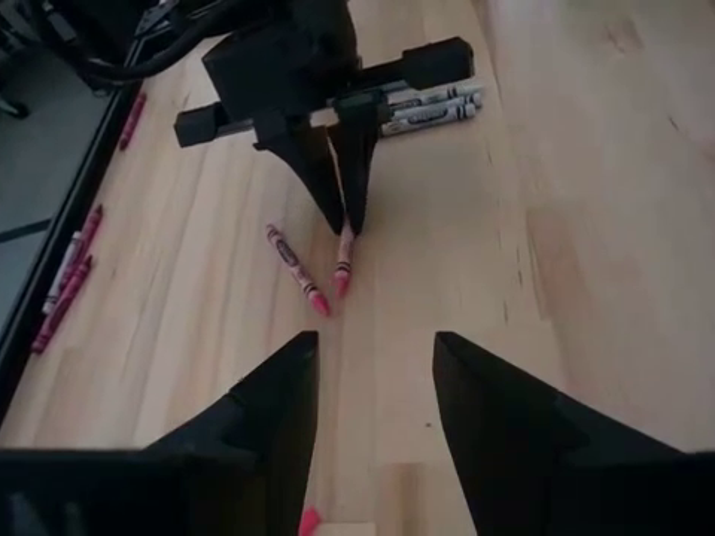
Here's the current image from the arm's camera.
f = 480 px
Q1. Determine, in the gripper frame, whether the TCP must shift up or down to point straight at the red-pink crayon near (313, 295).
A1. down

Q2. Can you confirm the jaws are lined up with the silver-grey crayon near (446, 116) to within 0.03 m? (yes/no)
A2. No.

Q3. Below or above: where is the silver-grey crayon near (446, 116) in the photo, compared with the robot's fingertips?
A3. Above.

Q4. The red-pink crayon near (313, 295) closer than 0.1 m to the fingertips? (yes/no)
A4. No.

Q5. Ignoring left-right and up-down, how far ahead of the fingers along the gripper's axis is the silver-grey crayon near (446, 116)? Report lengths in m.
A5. 0.259

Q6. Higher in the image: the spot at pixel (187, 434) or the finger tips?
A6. The finger tips.

